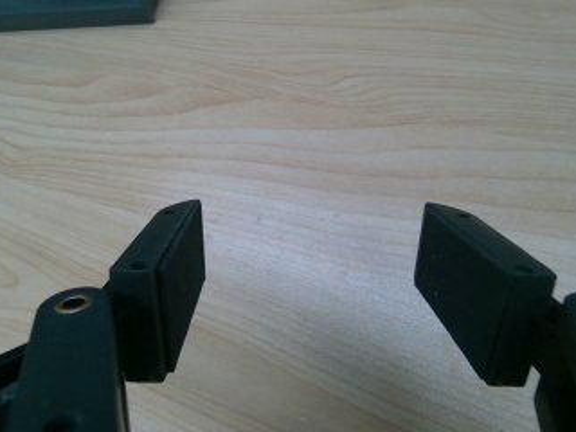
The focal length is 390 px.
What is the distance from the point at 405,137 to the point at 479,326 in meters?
0.122

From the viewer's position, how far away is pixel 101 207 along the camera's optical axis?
0.184 meters

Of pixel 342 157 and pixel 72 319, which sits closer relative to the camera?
pixel 72 319

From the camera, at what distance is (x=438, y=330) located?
136 mm

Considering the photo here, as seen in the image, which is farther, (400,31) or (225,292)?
(400,31)

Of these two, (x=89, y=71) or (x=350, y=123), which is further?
(x=89, y=71)

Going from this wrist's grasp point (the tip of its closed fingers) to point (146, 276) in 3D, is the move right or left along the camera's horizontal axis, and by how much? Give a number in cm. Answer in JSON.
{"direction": "left", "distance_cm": 3.1}

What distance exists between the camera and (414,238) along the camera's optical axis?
0.156 m

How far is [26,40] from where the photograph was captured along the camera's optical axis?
0.280m

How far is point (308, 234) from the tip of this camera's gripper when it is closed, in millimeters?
50

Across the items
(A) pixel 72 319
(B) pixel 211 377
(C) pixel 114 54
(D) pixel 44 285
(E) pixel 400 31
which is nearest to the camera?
(A) pixel 72 319

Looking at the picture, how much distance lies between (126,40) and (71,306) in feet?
0.811

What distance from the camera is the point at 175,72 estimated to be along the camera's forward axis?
0.234 m

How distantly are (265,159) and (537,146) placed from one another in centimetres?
12.1

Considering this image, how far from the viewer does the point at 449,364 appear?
0.130 meters

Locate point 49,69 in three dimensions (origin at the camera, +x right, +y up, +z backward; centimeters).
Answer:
(-15.9, 9.8, -25.4)

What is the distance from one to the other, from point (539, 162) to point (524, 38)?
8.8 centimetres

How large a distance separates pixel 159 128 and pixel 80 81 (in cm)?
8.0

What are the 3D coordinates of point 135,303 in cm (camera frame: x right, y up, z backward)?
(-2.7, -1.6, -7.0)

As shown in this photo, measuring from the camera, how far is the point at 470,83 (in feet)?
0.650

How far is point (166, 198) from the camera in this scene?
18.2 centimetres

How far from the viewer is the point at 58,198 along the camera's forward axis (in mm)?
191

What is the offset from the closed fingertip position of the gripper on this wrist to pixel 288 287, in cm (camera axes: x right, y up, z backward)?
(-0.6, -2.1, -3.9)

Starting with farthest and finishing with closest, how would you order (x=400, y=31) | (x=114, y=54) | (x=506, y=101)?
(x=114, y=54) > (x=400, y=31) > (x=506, y=101)

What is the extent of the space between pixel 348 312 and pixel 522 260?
0.253 ft

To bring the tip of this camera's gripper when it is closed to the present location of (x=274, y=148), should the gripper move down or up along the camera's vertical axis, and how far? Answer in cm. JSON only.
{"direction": "up", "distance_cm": 3.9}

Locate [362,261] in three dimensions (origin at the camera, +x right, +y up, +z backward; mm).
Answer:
(29, -18, -154)
